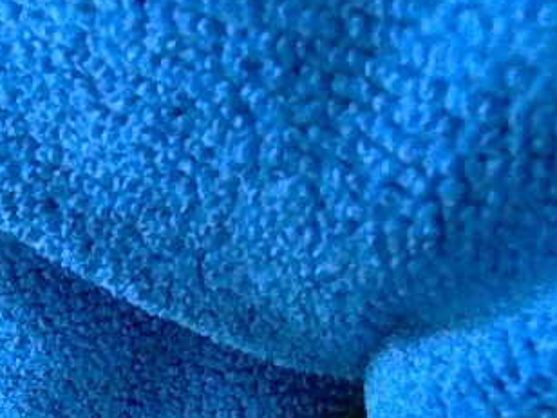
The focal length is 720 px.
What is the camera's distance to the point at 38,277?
0.077 m

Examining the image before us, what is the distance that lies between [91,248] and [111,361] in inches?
0.85

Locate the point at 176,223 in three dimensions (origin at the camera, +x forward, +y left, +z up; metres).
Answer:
(0.062, 0.009, -0.001)

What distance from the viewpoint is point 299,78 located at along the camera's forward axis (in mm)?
55

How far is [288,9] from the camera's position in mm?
53

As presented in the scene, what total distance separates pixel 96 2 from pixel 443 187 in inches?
1.16

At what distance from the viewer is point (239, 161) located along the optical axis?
0.057m

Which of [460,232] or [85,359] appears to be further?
[85,359]

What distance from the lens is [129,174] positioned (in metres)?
0.061

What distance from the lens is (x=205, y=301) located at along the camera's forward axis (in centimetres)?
6.7

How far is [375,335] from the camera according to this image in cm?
6.5

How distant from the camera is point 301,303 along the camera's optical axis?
64mm

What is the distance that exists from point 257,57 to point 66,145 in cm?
1.9

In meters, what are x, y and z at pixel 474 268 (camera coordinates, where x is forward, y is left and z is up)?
(0.056, -0.016, -0.005)

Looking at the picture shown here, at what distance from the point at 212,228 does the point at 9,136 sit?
1.9 centimetres

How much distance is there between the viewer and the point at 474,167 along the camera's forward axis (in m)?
0.052

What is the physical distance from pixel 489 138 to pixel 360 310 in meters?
0.020

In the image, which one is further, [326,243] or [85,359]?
[85,359]

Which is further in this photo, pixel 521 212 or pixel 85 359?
pixel 85 359

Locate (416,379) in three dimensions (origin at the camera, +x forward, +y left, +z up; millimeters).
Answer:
(61, -12, -15)
